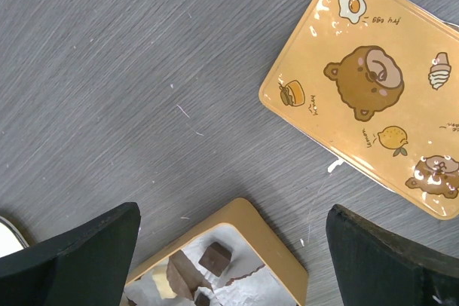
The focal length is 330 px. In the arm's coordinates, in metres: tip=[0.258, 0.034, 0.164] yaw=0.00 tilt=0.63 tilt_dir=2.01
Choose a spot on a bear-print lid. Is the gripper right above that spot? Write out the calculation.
Bear-print lid: pixel (417, 104)
Spot straight below the gripper: (284, 139)
Offset right in the image ≈ 0.100 m
Offset up in the image ≈ 0.036 m
Image right, in the arm's axes = (cos(yaw), sin(yaw)) = (cos(0.00), sin(0.00)) = (1.000, 0.000)
Image up, in the arm's axes = (-sin(yaw), cos(yaw)) = (0.000, 1.000)
Move = offset right · image right + offset up · image up = 0.100 · (1.000, 0.000) + 0.036 · (0.000, 1.000) = (0.100, 0.036) m
Target = tip + move = (0.258, 0.034) + (0.100, 0.036) = (0.358, 0.070) m
Length of the move = √(0.100² + 0.036²) = 0.106 m
Lined up (within 0.02 m)? 0.106 ≥ 0.02, so no
